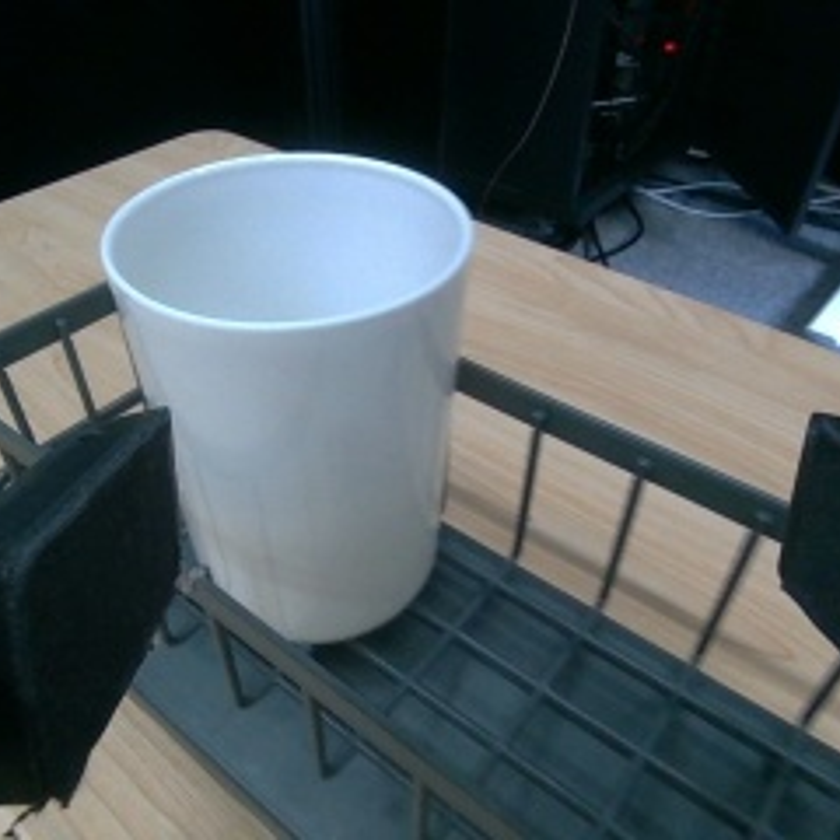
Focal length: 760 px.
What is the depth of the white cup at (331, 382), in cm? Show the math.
True size ≈ 11.4 cm
Opposite edges: (259, 157), (402, 603)
Apparent size = sqrt((402 - 259)^2 + (603 - 157)^2) = 468 px
Depth = focal length * true size / apparent size = 760 * 11.4 / 468 = 18.5 cm
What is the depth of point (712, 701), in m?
0.19
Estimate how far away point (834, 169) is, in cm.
183.8
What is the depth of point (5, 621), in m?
0.06
